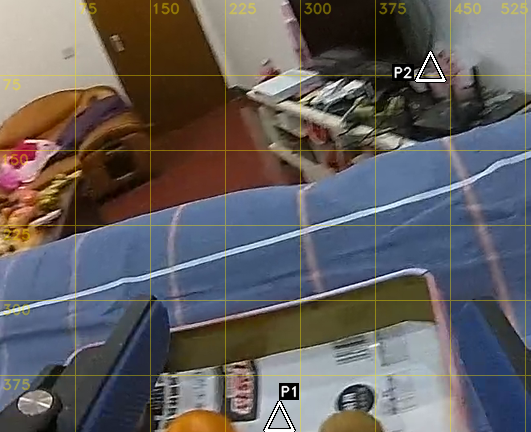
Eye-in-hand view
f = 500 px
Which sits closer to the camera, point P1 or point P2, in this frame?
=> Measured from the camera, the closer of point P1 and point P2 is point P1.
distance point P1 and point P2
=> The distance separating point P1 and point P2 is roughly 1.38 m.
